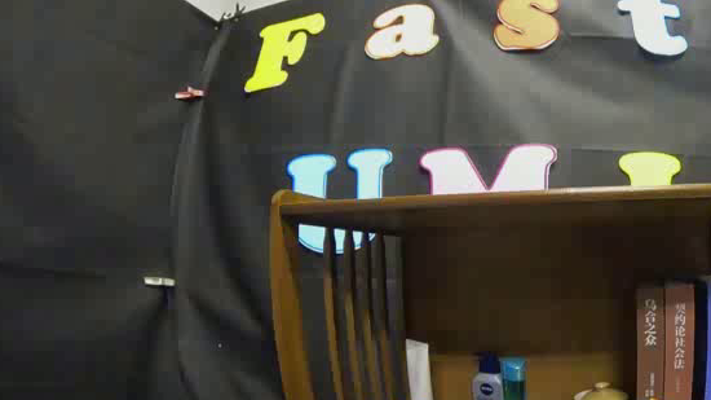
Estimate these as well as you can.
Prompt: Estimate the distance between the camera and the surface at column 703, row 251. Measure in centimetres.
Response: 49.4 centimetres

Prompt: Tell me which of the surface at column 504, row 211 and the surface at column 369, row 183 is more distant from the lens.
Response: the surface at column 369, row 183

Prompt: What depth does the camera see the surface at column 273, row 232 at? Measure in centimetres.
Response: 45.8 centimetres

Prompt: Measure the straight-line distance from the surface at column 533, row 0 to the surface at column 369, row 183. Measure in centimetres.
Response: 84.1 centimetres

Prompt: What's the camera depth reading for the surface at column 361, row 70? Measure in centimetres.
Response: 129.3 centimetres

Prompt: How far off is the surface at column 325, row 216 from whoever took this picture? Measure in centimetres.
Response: 46.4 centimetres

